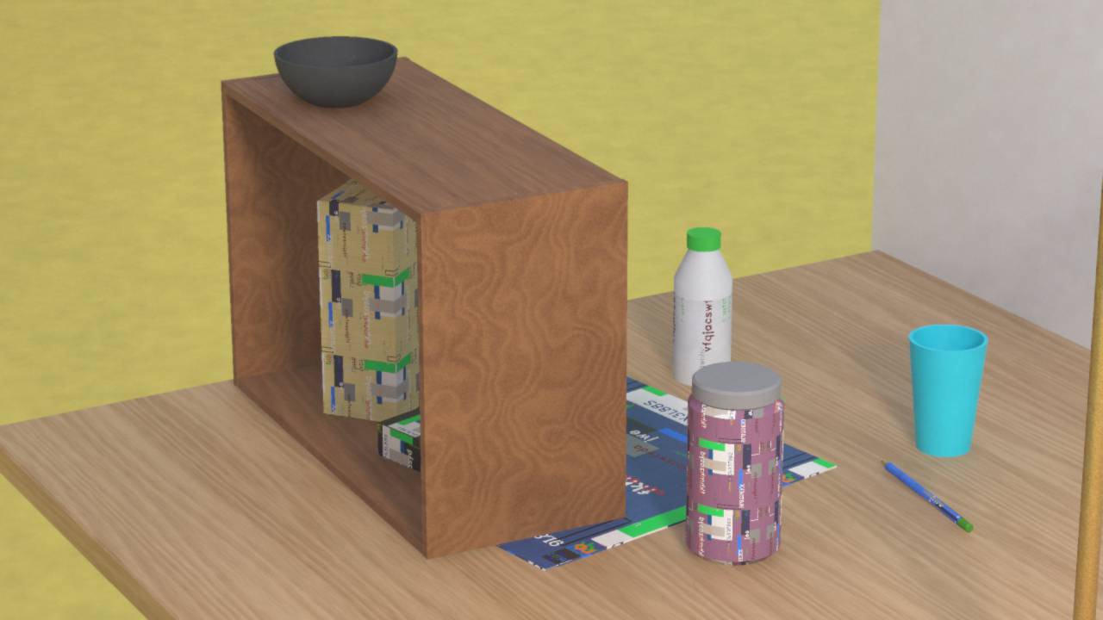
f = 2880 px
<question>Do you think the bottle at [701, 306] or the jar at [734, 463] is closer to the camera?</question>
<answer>The jar</answer>
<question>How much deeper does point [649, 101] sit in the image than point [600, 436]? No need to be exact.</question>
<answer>3.6 metres</answer>
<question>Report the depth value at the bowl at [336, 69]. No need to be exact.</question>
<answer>2.3 metres</answer>
